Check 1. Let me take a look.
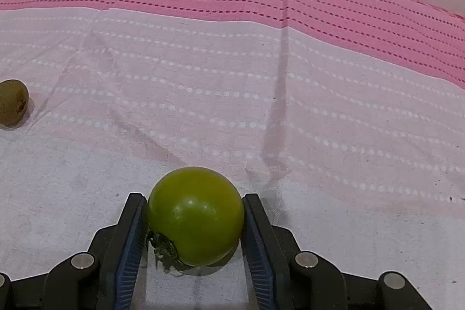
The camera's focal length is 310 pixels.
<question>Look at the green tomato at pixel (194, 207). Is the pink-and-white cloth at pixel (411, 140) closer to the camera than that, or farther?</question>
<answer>Farther</answer>
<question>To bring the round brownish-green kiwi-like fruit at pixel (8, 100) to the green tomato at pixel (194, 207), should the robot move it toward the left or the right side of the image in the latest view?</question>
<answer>Right</answer>
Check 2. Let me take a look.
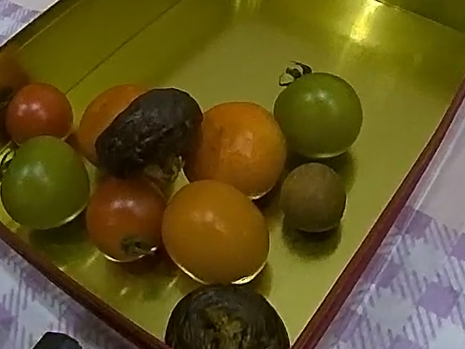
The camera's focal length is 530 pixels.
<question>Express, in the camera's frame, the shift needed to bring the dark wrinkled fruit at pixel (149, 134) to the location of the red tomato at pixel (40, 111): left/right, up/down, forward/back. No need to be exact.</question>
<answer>64 millimetres left, 15 millimetres up and 42 millimetres forward</answer>
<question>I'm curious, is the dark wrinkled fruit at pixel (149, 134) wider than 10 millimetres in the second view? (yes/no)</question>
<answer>Yes</answer>
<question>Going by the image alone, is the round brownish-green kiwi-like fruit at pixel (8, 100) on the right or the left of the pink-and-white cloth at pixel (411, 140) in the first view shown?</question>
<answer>Left</answer>
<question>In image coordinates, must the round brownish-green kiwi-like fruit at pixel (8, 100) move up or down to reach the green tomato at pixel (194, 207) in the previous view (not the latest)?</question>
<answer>Down</answer>
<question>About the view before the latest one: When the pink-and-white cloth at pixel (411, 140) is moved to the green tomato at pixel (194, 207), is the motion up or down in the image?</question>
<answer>Down</answer>
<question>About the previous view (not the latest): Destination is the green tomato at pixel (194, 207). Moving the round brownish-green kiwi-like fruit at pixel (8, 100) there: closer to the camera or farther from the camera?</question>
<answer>Closer</answer>
